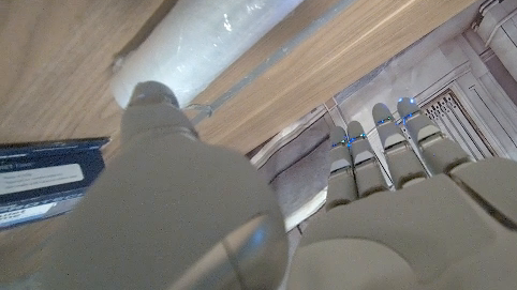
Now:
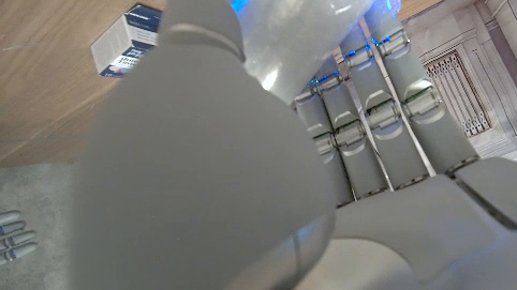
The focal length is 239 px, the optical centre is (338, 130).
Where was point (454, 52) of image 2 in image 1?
[448, 92]
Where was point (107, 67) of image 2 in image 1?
out of view
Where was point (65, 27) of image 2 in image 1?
out of view
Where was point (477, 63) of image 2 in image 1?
[478, 101]
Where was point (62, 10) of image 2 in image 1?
out of view
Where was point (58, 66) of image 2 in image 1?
out of view
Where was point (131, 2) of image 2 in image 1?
out of view
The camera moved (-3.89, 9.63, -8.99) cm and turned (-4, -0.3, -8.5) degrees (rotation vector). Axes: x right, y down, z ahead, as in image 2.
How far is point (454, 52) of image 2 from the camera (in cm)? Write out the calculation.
In image 1: (448, 92)
Lens distortion: small, but non-square pixels can throw off triangulation
Depth ≈ 55.4 cm
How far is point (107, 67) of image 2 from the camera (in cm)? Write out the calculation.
In image 1: out of view, so can't triangulate
Depth ≈ 30.6 cm
